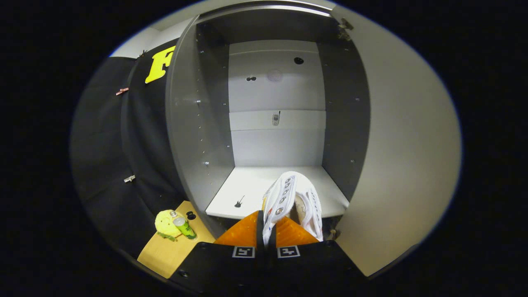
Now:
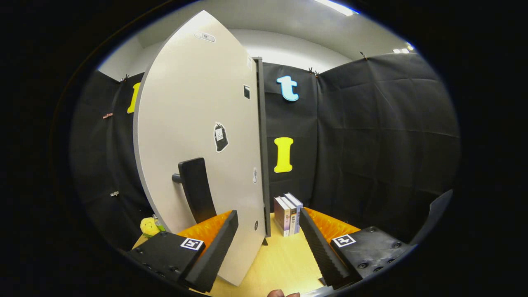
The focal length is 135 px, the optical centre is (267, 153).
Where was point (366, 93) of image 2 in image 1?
out of view
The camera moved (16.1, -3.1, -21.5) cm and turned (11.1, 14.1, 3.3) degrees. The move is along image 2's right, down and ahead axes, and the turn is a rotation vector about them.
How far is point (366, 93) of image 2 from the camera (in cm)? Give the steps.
Same point in image 1: out of view, so can't triangulate
Depth by eye ≈ 67.5 cm
